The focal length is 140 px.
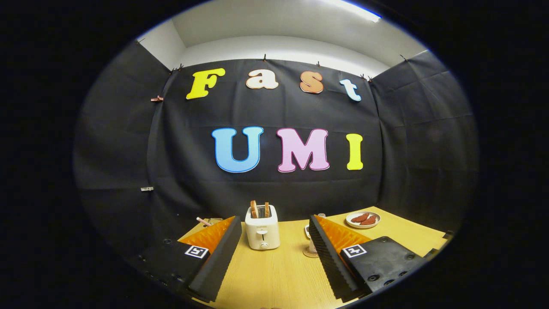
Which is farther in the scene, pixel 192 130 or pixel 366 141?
pixel 366 141

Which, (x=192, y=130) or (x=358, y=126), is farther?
(x=358, y=126)

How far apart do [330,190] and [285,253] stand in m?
0.58

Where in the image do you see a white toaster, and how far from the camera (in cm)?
[262,233], 41.6 cm

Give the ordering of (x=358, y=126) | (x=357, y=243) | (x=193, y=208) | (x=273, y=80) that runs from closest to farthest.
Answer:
(x=357, y=243) → (x=193, y=208) → (x=273, y=80) → (x=358, y=126)

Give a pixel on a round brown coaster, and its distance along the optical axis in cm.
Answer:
(308, 253), 39.3 cm

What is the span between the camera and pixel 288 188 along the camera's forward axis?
80.9 cm

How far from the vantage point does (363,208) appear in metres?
0.92

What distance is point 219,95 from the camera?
78.1cm

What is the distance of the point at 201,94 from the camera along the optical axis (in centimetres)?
76.0

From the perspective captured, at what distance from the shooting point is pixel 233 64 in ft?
2.68

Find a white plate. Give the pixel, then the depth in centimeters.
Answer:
(362, 219), 58.2 centimeters

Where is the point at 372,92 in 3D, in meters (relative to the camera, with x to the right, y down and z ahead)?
(0.980, -0.801, 1.052)

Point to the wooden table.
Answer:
[279, 274]

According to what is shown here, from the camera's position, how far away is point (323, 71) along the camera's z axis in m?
0.96

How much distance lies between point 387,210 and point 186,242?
4.567ft

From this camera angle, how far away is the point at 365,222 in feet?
1.82

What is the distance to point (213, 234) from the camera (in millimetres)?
99

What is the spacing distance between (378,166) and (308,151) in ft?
2.29

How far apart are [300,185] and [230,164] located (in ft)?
1.43

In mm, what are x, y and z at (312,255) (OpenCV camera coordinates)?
(123, 390, 375)
